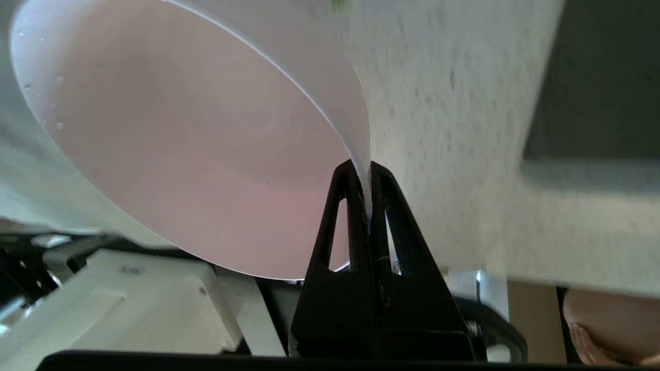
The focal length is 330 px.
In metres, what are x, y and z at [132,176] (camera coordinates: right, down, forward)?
(-0.095, -0.005, 0.158)

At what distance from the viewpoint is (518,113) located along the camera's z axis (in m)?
0.154

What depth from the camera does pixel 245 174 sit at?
185 mm

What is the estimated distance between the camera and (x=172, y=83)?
0.156m

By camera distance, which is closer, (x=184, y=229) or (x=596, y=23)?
(x=596, y=23)

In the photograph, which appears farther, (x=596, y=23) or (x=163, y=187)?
(x=163, y=187)

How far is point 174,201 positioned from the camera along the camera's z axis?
6.73 inches

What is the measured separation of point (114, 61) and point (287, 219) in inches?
4.14

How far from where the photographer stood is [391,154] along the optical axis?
18.6 cm

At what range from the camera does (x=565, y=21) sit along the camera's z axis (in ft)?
0.406

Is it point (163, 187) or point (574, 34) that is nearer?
point (574, 34)

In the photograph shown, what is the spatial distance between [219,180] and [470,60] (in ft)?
0.448

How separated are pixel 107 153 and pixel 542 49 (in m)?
0.191

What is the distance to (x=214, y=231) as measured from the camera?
0.178 meters

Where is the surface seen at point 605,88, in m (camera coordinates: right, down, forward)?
(0.112, -0.041, 0.136)

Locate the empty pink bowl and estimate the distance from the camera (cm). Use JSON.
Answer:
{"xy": [181, 154], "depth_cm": 17.3}

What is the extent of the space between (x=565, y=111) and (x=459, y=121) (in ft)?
0.146

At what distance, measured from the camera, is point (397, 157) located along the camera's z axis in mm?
186
